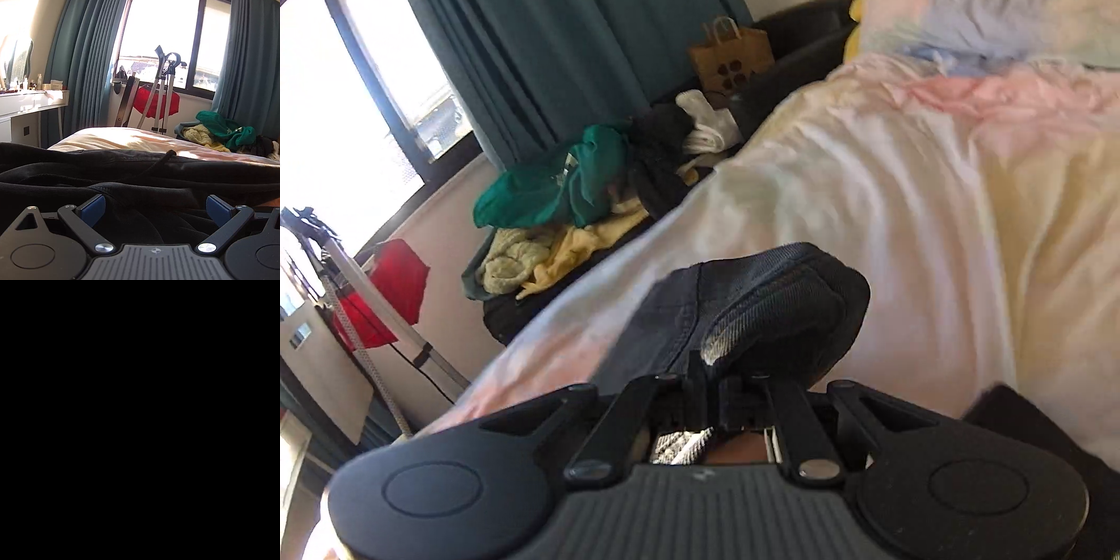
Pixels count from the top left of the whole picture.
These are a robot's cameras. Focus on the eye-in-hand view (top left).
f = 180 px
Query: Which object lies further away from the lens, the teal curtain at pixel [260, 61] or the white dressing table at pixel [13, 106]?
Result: My answer is the teal curtain.
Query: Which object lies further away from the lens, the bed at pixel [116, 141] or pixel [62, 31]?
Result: My answer is pixel [62, 31].
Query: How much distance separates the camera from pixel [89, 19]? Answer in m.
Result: About 1.557 meters.
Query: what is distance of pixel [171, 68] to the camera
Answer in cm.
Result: Depth: 109.3 centimeters.
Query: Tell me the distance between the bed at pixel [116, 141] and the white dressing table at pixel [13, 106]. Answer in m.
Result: 0.934 meters
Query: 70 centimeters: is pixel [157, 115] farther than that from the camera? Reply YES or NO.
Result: YES.
